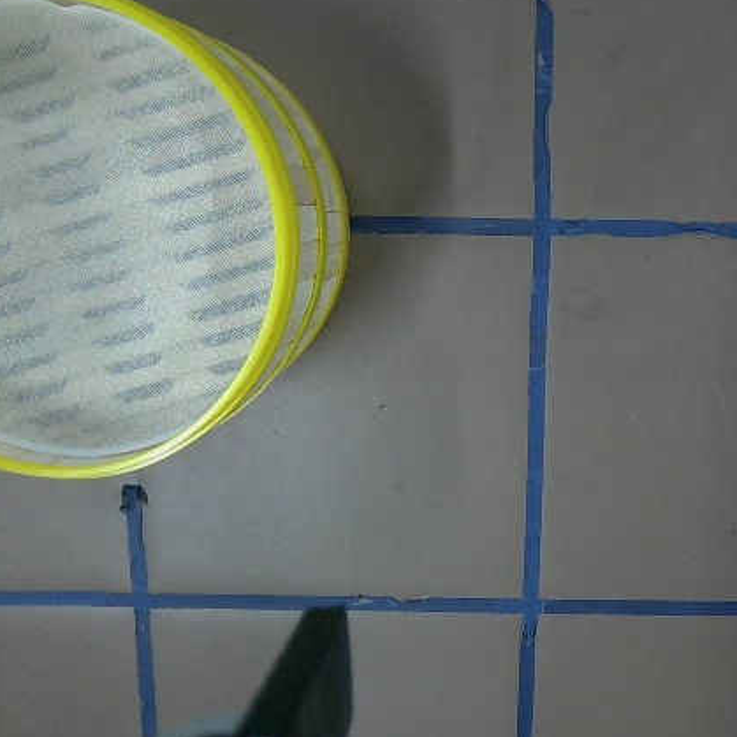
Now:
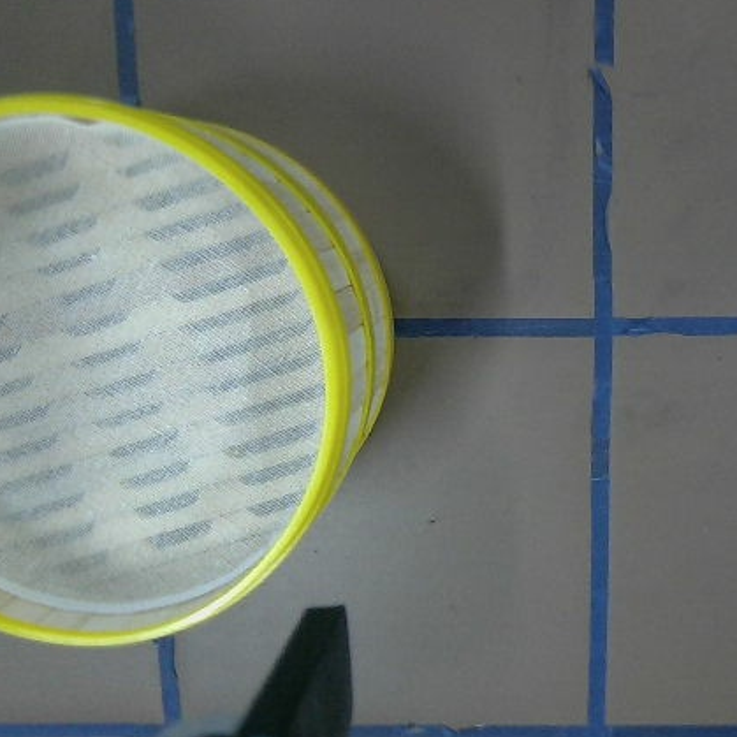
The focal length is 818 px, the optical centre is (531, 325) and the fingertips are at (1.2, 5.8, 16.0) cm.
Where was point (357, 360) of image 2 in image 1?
[306, 232]
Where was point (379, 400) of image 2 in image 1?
[333, 287]
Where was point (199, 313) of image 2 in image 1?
[166, 187]
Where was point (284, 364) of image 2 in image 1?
[241, 236]
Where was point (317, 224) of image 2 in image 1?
[276, 111]
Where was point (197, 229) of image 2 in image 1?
[165, 109]
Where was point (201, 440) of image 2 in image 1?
[166, 304]
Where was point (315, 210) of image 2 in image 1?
[275, 100]
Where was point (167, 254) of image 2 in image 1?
[138, 131]
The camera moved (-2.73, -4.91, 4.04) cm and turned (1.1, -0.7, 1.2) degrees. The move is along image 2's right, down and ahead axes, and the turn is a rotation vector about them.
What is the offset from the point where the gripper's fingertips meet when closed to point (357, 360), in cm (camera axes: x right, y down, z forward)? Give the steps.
In image 1: (306, 232)
Lens distortion: small
With the camera's turn undone = (306, 232) rotated by (-1.1, 0.7, -1.2) degrees = (315, 253)
Disparity in y = 253 - 360 = -107 px
Pixels from centre = 253 - 325 = -72 px
Depth = (focal length * move down - pixels from centre * move ahead) / disparity = (818 * (-4.91) - (-72) * 4.04) / (-107) = (-4016.38 - (-290.88)) / (-107) = -3725.5 / (-107) = 34.8 cm
Right of the camera = (x - centre x) * depth / focal length = (357 - 531) * 34.8 / 818 = -7.4 cm
Down from the camera = (y - centre y) * depth / focal length = (360 - 325) * 34.8 / 818 = 1.5 cm
From the fingertips = (right, down, depth) - fingertips = (-7.4, 1.5, 34.8) - (1.2, 5.8, 16.0) = (-8.6, -4.3, 18.8) cm
Is that point where the fingertips would close? no
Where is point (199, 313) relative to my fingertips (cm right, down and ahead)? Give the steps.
In image 1: (166, 187)
Lens distortion: small
With the camera's turn undone = (166, 187) rotated by (-1.1, 0.7, -1.2) degrees = (176, 211)
Disparity in y = 211 - 313 = -102 px
Pixels from centre = 211 - 325 = -114 px
Depth = (focal length * move down - pixels from centre * move ahead) / disparity = (818 * (-4.91) - (-114) * 4.04) / (-102) = (-4016.38 - (-460.56)) / (-102) = -3555.82 / (-102) = 34.9 cm
Right of the camera = (x - centre x) * depth / focal length = (199 - 531) * 34.9 / 818 = -14.2 cm
Down from the camera = (y - centre y) * depth / focal length = (313 - 325) * 34.9 / 818 = -0.5 cm
From the fingertips = (right, down, depth) - fingertips = (-14.2, -0.5, 34.9) - (1.2, 5.8, 16.0) = (-15.4, -6.3, 18.9) cm
Is that point where the fingertips would close? no
